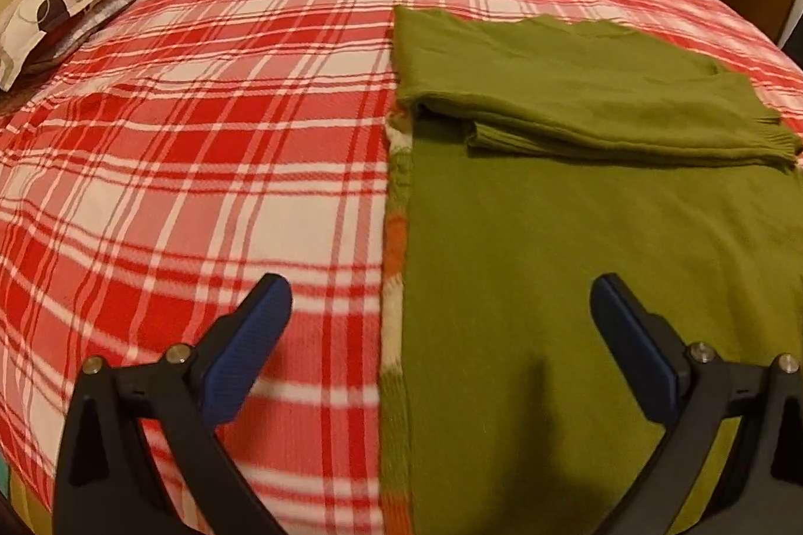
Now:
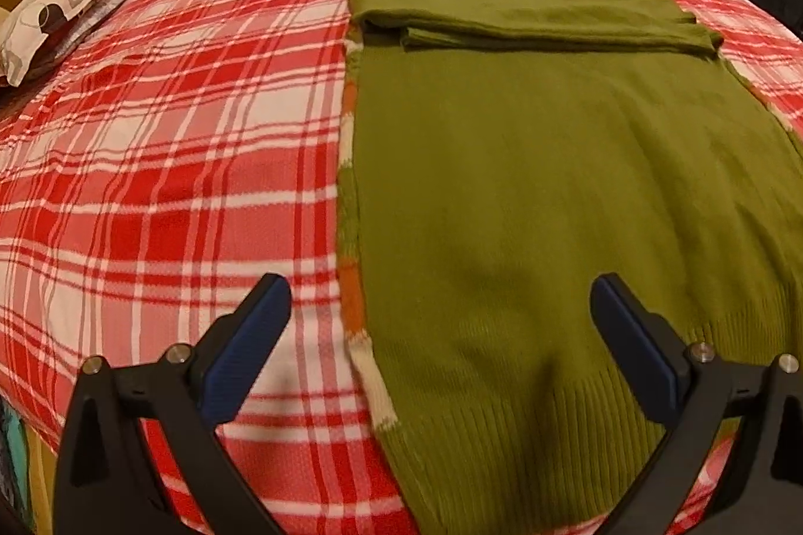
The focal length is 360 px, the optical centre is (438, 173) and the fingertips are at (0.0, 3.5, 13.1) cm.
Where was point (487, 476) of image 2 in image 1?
out of view
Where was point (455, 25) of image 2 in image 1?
[539, 127]
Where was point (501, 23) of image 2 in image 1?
[593, 126]
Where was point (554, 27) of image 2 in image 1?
[650, 134]
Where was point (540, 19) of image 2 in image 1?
[632, 120]
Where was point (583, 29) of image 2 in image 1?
[679, 137]
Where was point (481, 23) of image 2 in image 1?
[570, 127]
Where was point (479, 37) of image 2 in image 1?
[566, 144]
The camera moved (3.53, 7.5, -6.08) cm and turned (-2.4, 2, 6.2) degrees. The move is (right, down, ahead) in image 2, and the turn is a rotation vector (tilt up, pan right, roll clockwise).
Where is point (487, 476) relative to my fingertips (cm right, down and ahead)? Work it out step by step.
Same point in image 1: out of view, so can't triangulate
Depth by eye: about 10.5 cm
Right of the camera: about 2.0 cm
Down from the camera: about 12.2 cm
Offset = (right, down, depth) - fingertips = (2.0, 12.2, 10.5) - (0.0, 3.5, 13.1) = (2.0, 8.7, -2.6) cm
Between the fingers? no
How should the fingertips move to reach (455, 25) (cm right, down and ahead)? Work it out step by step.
Same point in image 1: (539, 127)
Lens distortion: too large to triangulate
Depth by eye: about 26.8 cm
Right of the camera: about 1.3 cm
Down from the camera: about -11.7 cm
Offset = (right, down, depth) - fingertips = (1.3, -11.7, 26.8) - (0.0, 3.5, 13.1) = (1.3, -15.2, 13.7) cm
Between the fingers? no
